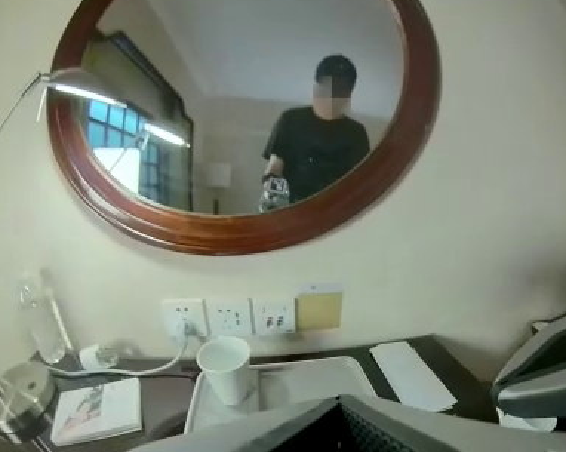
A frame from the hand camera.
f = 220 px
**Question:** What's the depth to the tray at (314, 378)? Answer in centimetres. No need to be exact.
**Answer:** 36

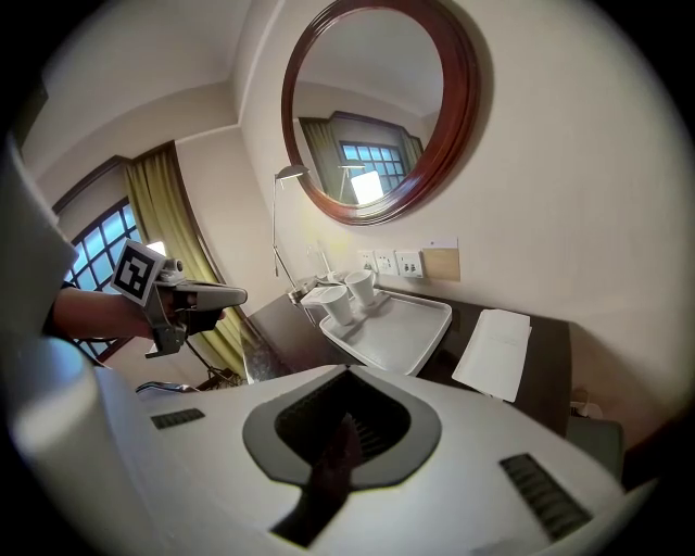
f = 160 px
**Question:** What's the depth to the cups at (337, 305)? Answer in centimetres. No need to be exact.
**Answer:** 43

